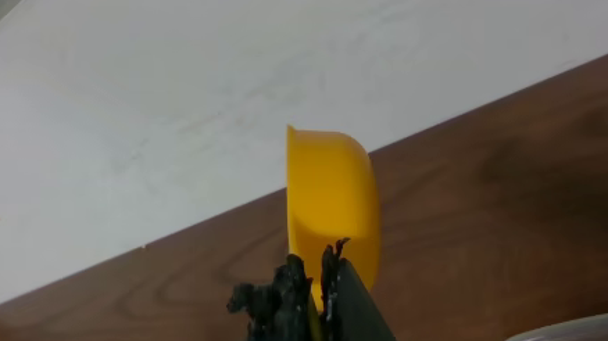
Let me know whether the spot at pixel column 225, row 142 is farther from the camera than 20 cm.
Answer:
yes
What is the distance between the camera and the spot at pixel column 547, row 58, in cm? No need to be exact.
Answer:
44 cm
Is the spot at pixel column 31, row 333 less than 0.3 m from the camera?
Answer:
no
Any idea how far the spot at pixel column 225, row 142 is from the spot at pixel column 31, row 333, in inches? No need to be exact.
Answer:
20 in
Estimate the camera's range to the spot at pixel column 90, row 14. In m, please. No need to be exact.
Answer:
0.45 m
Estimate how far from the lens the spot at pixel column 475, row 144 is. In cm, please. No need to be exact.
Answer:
46 cm
